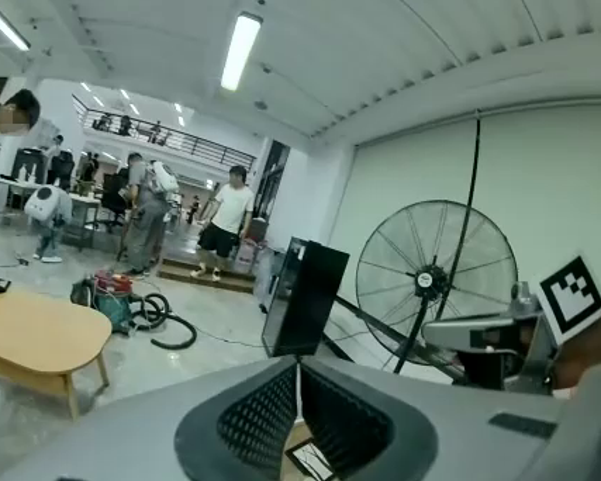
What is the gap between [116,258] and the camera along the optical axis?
103.22 inches

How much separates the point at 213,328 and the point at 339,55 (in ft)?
9.982

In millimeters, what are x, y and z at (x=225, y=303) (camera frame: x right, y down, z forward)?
(-965, 811, 2590)

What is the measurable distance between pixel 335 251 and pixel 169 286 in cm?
219.8

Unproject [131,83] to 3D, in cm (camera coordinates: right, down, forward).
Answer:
(-277.2, -264.2, 248.6)

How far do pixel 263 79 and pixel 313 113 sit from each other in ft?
3.015

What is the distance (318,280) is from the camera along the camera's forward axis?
1.677 meters

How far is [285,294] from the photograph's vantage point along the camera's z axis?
5.735ft

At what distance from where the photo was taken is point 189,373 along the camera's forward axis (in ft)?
3.975

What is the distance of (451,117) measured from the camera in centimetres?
169.9

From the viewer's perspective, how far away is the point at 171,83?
8.902 feet

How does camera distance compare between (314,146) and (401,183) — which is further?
(314,146)

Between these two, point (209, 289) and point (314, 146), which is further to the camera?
point (314, 146)

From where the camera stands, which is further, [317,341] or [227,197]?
[227,197]

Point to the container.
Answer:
(310, 462)

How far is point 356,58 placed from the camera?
1747 millimetres

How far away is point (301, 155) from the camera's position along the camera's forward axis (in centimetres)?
427.2

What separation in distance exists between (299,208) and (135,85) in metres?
3.590
